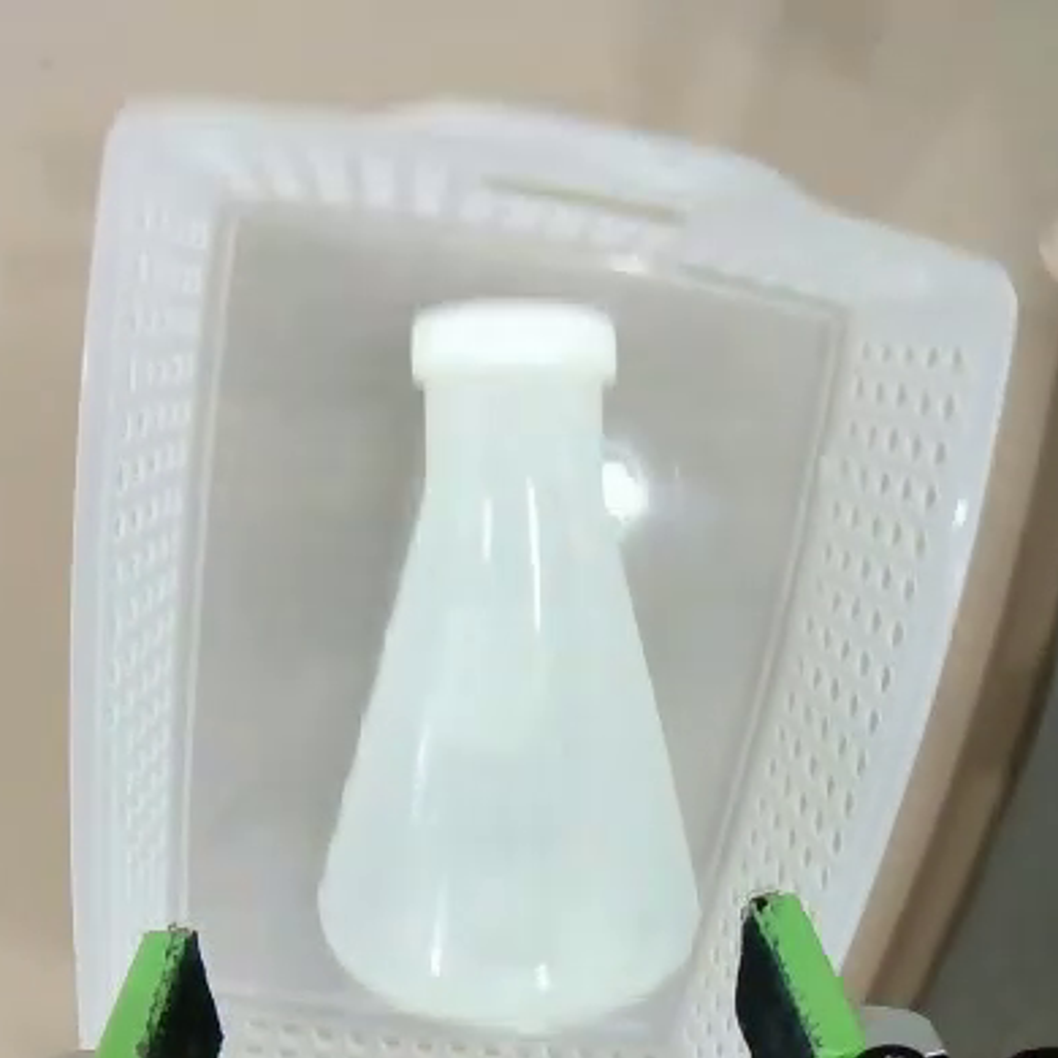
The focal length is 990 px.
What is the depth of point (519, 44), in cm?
23.9
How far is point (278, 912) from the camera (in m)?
0.33
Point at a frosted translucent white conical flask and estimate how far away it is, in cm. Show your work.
Pixel: (505, 874)
Opposite edges: (489, 1024), (607, 318)
Size in the image = √((607 - 489)² + (1024 - 318)²) = 716 px
Actual size ≈ 17.4 cm
Distance from the camera = focal length × actual size / size in the image = 990 × 17.4 / 716 = 24.1 cm
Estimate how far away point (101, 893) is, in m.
0.24
